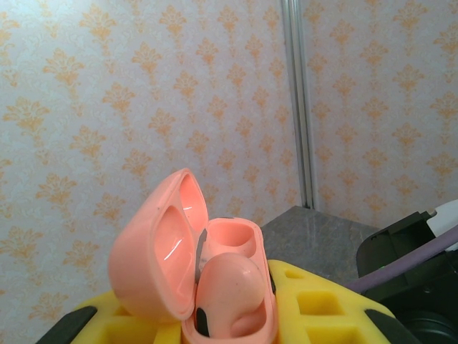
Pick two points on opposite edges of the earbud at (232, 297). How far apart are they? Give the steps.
Physical size: about 1.5 cm
Edges: (197, 287), (259, 305)
Size in the image = sqrt((259 - 197)^2 + (305 - 287)^2) = 65 px
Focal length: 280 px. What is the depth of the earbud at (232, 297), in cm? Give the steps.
Distance from the camera = focal length * physical size / size in the image = 280 * 1.5 / 65 = 6.5 cm
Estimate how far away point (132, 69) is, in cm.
51.0
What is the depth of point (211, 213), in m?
0.672
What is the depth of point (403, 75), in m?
0.595
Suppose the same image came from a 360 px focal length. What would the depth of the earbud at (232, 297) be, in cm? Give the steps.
Distance from the camera = focal length * physical size / size in the image = 360 * 1.5 / 65 = 8.3 cm
